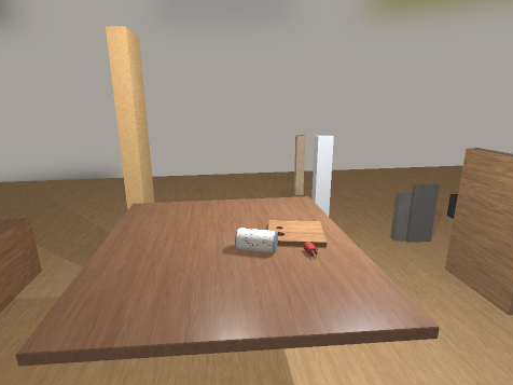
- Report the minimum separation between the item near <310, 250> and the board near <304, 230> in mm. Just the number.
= 16
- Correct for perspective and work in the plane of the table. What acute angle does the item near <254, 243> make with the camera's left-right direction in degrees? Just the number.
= 14
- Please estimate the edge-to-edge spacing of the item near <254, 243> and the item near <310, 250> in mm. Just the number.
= 79
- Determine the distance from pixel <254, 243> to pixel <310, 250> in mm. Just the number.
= 166
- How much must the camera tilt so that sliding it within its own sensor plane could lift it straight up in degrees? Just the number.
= 16
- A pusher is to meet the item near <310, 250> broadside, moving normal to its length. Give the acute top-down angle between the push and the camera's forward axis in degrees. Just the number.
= 75
